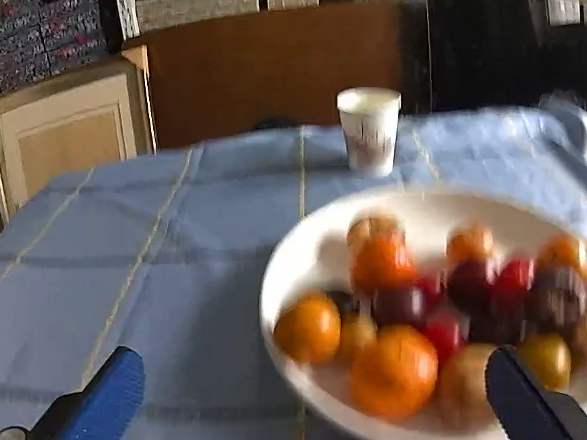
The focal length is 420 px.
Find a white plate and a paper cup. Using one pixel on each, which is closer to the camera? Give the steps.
White plate: at (311, 257), depth ~ 32.4 cm
Paper cup: at (367, 111), depth ~ 43.1 cm
Comparison: 32.4 < 43.1
Closer: white plate
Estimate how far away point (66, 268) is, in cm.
36.9
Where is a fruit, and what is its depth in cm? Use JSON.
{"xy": [394, 374], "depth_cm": 19.6}
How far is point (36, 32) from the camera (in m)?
1.103
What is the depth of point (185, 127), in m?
1.247
